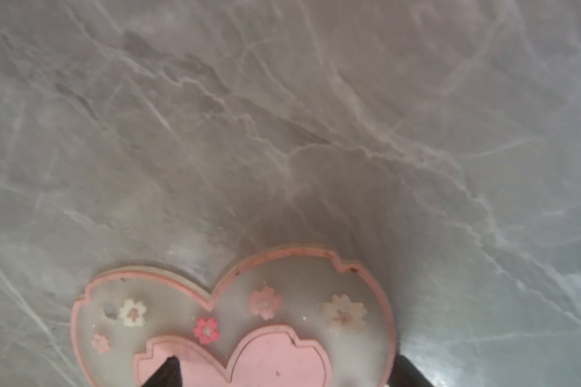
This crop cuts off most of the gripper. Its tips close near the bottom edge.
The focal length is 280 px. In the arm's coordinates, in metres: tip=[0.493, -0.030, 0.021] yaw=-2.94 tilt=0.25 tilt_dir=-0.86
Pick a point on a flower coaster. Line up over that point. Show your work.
Flower coaster: pixel (283, 344)
Spot straight below the gripper: (285, 362)
Error right in the image ≈ -0.001 m
Error up in the image ≈ 0.007 m
Image right, in the arm's axes = (cos(yaw), sin(yaw)) = (cos(-2.94), sin(-2.94)) = (-0.980, -0.200)
Image up, in the arm's axes = (-sin(yaw), cos(yaw)) = (0.200, -0.980)
Move = error right * image right + error up * image up = -0.001 * (-0.980, -0.200) + 0.007 * (0.200, -0.980) = (0.002, -0.007) m
New position = tip + move = (0.493, -0.030) + (0.002, -0.007) = (0.495, -0.037) m
Length of the move = sqrt(0.002^2 + (-0.007)^2) = 0.007 m
Already lined up (within 0.02 m)? 0.007 < 0.02, so yes
